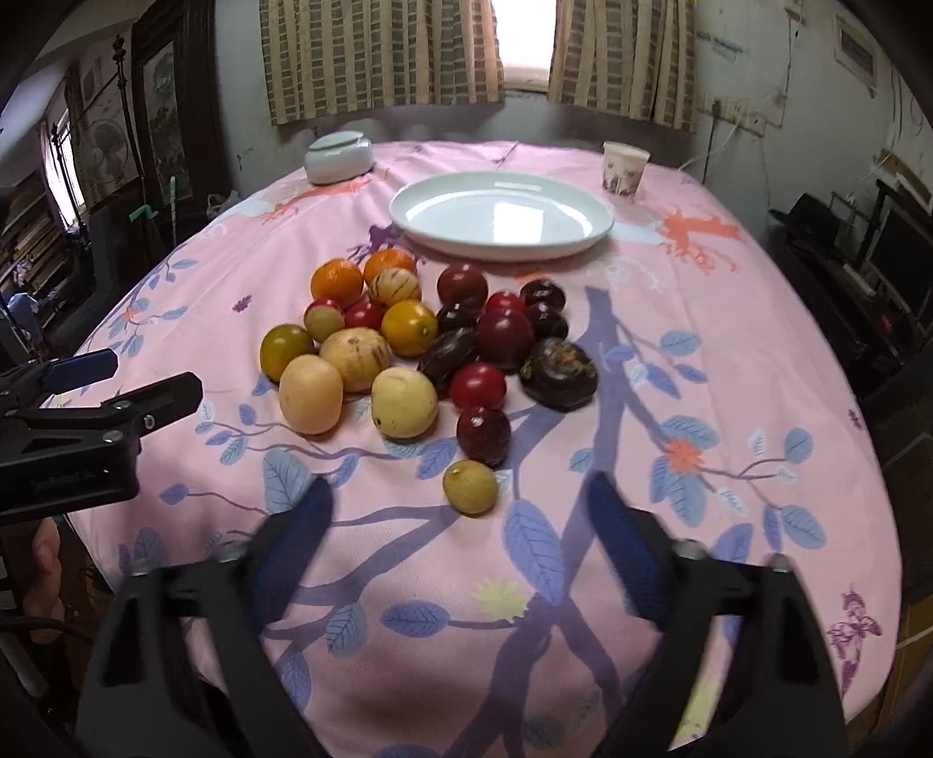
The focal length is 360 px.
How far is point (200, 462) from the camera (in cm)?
18.6
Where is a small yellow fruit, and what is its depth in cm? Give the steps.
Location: (470, 485)
Endpoints: (444, 473), (496, 502)
Span in the image = √((496 − 444)² + (502 − 473)²) = 60 px
Physical span ≈ 2.8 cm
Distance from the camera = focal length × physical span ÷ span in the image = 360 × 2.8 ÷ 60 = 16.8 cm
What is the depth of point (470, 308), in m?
0.267
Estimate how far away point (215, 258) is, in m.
0.392
